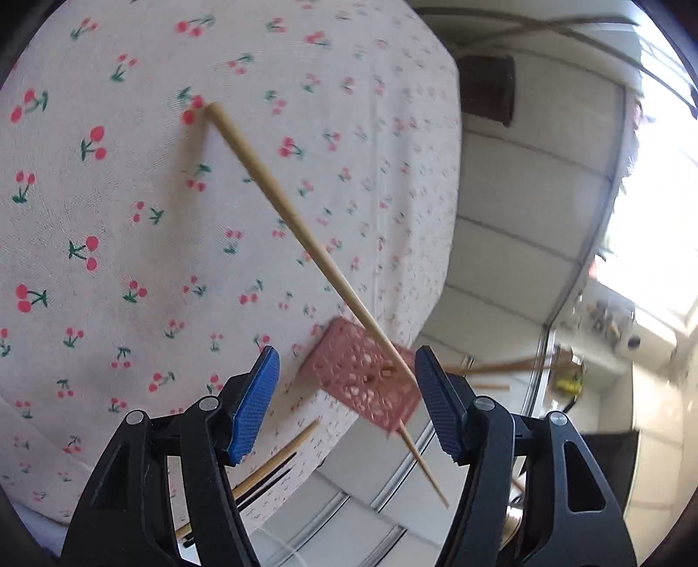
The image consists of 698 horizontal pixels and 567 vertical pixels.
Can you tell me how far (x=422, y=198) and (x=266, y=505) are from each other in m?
0.480

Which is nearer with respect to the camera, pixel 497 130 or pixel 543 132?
pixel 543 132

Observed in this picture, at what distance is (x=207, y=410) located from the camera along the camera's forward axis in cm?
6.7

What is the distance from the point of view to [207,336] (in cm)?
13.4

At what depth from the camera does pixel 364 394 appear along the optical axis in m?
0.202

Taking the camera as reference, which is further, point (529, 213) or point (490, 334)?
point (490, 334)

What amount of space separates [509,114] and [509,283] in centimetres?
81.7

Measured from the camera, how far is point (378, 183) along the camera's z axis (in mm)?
216

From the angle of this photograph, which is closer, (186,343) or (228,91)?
(228,91)

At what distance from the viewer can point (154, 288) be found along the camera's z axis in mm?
99

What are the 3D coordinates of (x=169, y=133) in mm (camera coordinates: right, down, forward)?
(-72, -61, 78)

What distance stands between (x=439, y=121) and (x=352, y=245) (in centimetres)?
19.7

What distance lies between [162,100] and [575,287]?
1379mm

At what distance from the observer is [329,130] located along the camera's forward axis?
0.149m

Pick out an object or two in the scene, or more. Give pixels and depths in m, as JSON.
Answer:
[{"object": "cherry-print tablecloth", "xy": [131, 209], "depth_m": 0.078}, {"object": "pink lattice basket", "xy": [362, 380], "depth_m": 0.209}]

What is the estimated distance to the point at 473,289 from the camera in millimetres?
1312

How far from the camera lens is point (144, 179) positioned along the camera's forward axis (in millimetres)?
78

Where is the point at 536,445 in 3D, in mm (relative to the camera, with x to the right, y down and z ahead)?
(58, 49, 56)
